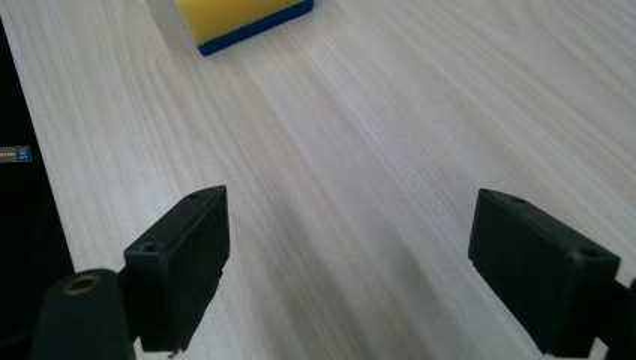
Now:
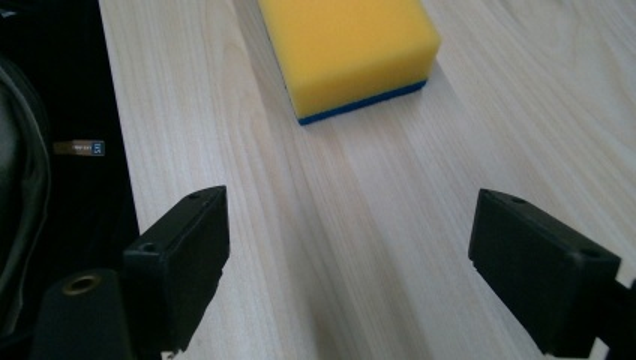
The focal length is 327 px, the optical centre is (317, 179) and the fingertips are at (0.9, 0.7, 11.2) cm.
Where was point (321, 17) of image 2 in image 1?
out of view
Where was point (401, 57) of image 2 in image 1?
out of view
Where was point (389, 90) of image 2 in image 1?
[280, 9]
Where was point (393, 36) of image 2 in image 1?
out of view
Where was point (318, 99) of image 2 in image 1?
[212, 20]
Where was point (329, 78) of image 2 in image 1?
out of view
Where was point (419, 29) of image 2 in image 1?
out of view
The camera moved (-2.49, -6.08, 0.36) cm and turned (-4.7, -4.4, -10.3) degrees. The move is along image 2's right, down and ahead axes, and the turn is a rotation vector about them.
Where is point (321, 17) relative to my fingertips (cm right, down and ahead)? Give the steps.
Same point in image 1: out of view, so can't triangulate
Estimated depth ~ 14.6 cm
Right of the camera = (x - centre x) * depth / focal length = (321 - 317) * 14.6 / 327 = 0.2 cm
Down from the camera = (y - centre y) * depth / focal length = (17 - 179) * 14.6 / 327 = -7.2 cm
Offset = (right, down, depth) - fingertips = (0.2, -7.2, 14.6) - (0.9, 0.7, 11.2) = (-0.7, -7.9, 3.4) cm
Between the fingers? no
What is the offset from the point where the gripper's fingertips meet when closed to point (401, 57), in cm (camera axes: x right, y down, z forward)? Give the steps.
Same point in image 1: out of view, so can't triangulate
Estimated depth ~ 14.0 cm
Right of the camera = (x - centre x) * depth / focal length = (401 - 317) * 14.0 / 327 = 3.6 cm
Down from the camera = (y - centre y) * depth / focal length = (57 - 179) * 14.0 / 327 = -5.2 cm
Offset = (right, down, depth) - fingertips = (3.6, -5.2, 14.0) - (0.9, 0.7, 11.2) = (2.7, -5.9, 2.8) cm
Between the fingers? no
